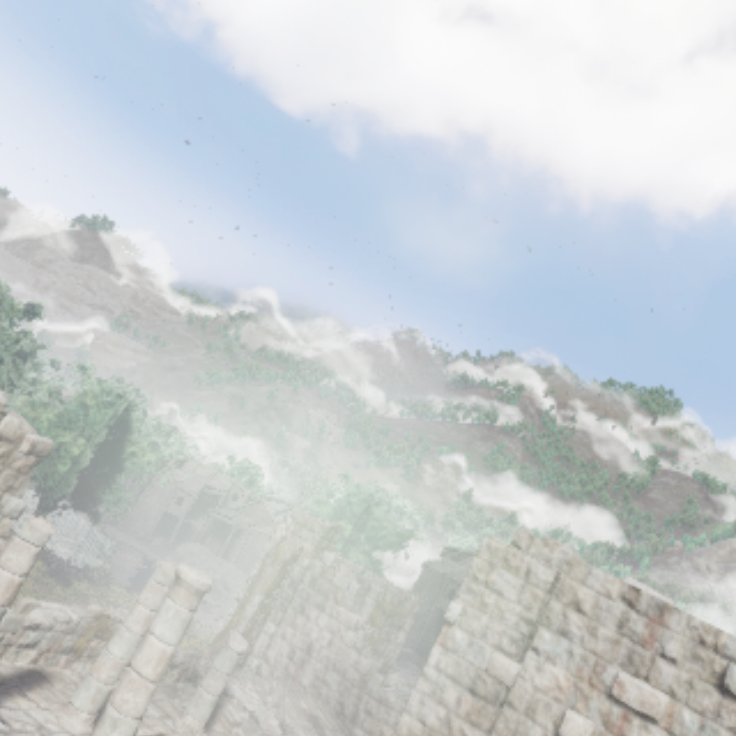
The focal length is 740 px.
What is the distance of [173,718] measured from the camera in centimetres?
1887

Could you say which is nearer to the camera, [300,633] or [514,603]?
[514,603]

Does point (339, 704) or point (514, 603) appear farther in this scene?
point (339, 704)

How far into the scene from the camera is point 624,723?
10.8 m

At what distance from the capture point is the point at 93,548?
72976 millimetres

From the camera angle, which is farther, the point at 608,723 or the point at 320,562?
the point at 320,562

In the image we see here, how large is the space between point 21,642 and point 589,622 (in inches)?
486

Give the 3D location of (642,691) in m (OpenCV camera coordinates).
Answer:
(3.99, 4.59, 10.77)

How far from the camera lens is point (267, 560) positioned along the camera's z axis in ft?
79.5

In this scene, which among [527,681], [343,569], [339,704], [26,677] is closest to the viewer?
[527,681]

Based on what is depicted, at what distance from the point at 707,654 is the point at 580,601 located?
1.89m

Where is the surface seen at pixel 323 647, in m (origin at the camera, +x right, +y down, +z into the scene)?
(-1.22, 8.37, 23.39)

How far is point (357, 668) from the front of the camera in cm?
2269

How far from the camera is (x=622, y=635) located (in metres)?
11.2

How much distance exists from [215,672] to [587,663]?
34.4 ft

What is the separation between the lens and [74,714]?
50.7ft

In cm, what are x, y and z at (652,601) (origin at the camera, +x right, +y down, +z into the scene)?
(435, 349, 1122)

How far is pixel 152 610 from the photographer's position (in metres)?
15.9

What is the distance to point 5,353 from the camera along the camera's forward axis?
36.3m

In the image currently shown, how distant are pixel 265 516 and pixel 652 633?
71855mm

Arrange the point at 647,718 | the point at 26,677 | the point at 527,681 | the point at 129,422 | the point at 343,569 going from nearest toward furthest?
the point at 647,718 → the point at 527,681 → the point at 26,677 → the point at 343,569 → the point at 129,422

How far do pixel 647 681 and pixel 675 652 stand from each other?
0.59m

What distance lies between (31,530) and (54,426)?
2240 cm
